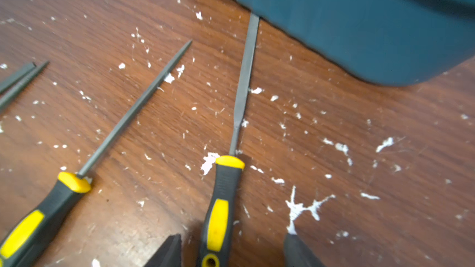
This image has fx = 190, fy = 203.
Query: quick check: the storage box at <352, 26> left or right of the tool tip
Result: right
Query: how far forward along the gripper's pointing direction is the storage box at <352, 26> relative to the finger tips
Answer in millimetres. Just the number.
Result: 54
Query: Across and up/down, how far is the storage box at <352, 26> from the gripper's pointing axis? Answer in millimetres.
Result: right by 70; up by 95
